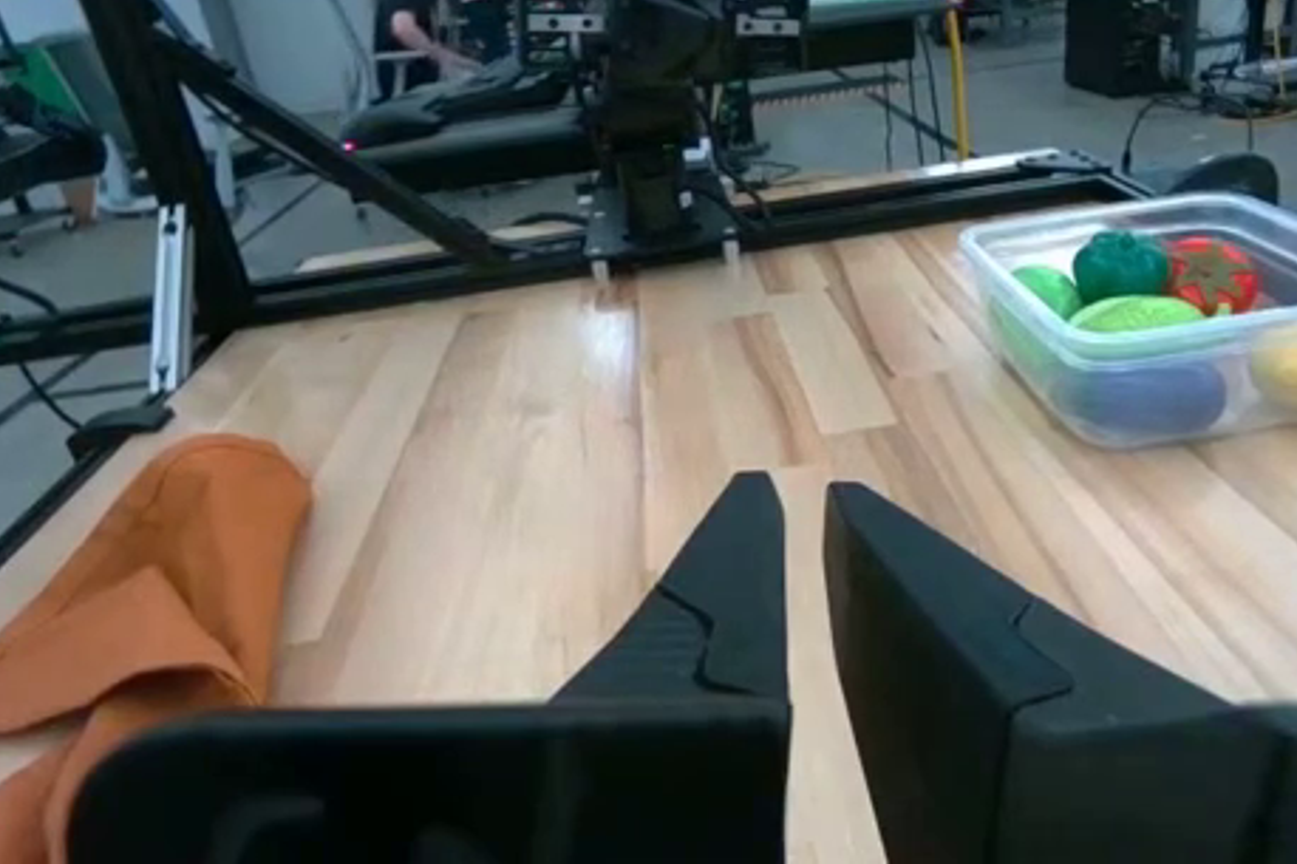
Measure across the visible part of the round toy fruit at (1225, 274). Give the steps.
True span ≈ 4.5 cm
Edges: (1170, 274), (1255, 274)
Span in pixels = 1255 − 1170 = 85 px
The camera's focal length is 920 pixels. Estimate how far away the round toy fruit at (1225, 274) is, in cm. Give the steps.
Distance from the camera = focal length × true span / span in pixels = 920 × 4.5 / 85 = 48.7 cm
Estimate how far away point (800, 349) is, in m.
0.581
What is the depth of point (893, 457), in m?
0.454
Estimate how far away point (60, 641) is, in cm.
38.2
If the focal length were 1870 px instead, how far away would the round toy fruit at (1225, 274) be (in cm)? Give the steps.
Distance from the camera = focal length × true span / span in pixels = 1870 × 4.5 / 85 = 99.0 cm
